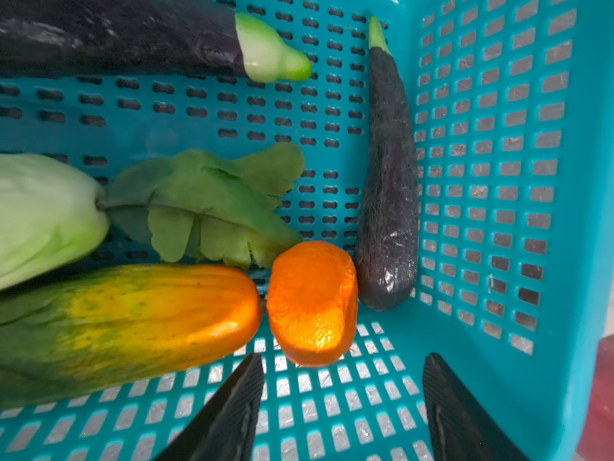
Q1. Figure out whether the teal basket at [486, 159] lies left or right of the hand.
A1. Right

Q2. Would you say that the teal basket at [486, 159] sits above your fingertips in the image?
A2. Yes

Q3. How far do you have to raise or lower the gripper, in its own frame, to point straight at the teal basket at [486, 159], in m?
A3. 0.056 m up

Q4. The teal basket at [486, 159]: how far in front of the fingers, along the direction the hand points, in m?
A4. 0.066 m

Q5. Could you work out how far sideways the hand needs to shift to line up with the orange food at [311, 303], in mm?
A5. 12 mm to the left

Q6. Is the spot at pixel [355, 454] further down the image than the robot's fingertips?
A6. Yes

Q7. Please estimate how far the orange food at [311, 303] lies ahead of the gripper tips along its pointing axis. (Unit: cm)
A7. 2.7 cm

